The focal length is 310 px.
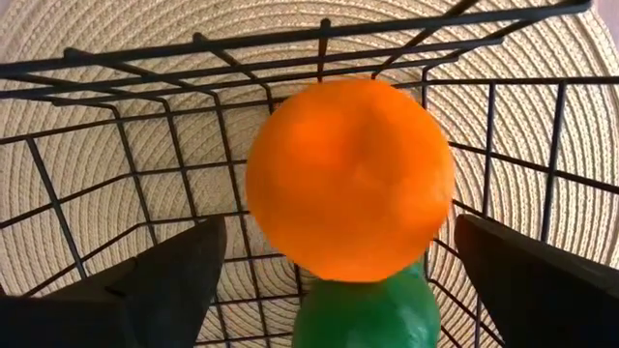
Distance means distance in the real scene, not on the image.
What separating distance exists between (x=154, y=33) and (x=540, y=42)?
0.186 m

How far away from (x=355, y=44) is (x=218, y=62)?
0.221ft

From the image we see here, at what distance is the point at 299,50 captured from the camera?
5.95 inches

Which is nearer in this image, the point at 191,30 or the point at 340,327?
the point at 340,327

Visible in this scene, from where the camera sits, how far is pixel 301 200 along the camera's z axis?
109 mm

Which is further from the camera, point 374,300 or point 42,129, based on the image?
point 42,129

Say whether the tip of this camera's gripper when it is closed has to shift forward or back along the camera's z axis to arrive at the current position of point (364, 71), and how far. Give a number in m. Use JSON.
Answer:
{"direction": "forward", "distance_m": 0.032}

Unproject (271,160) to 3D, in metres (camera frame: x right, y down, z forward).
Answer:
(-0.016, -0.005, 0.111)

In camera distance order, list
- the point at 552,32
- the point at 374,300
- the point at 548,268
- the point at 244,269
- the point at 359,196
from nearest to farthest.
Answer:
the point at 548,268
the point at 359,196
the point at 374,300
the point at 552,32
the point at 244,269

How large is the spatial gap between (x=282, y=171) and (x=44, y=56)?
5.49 inches

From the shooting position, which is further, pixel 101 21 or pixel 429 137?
pixel 101 21

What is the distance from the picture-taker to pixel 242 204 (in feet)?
0.570

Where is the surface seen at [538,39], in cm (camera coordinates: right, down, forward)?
(10.8, -6.6, 15.0)

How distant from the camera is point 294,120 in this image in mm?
111

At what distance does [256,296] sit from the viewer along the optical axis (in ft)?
0.633

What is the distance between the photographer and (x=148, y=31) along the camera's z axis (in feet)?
0.486

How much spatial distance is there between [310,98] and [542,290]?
8.7cm

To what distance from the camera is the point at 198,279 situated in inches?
3.34

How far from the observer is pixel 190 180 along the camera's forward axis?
0.558 feet

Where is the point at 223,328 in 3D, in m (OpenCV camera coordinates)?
(-0.059, 0.099, 0.199)

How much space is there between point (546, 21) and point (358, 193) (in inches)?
5.16

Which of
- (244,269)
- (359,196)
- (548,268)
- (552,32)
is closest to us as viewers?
(548,268)

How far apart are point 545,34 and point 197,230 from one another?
177 mm

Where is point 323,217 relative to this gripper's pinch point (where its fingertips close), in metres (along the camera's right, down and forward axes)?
(-0.008, -0.003, 0.000)

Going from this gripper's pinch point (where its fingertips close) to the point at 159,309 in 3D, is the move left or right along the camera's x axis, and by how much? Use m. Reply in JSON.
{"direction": "left", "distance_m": 0.045}

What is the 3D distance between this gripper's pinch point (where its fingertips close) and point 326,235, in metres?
0.007

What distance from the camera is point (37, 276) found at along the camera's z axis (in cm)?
18.7
